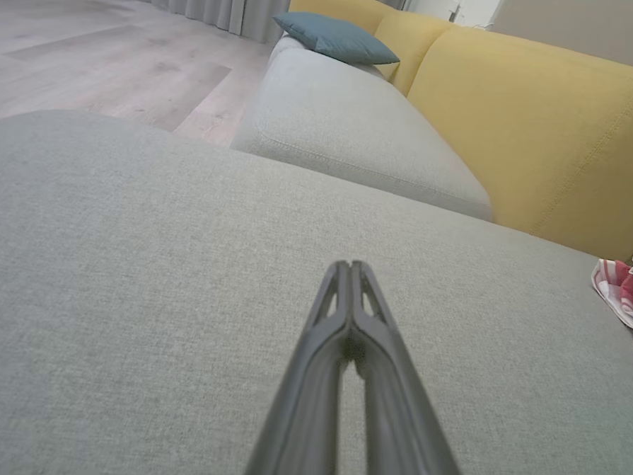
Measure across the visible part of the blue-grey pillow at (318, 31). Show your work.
Physical size ≈ 66.6 cm
Edge pixels: (274, 15), (399, 61)
Apparent size = √((399 - 274)² + (61 - 15)²) = 133 px
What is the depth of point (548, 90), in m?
0.761
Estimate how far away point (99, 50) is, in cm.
161.7
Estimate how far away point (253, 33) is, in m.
3.309
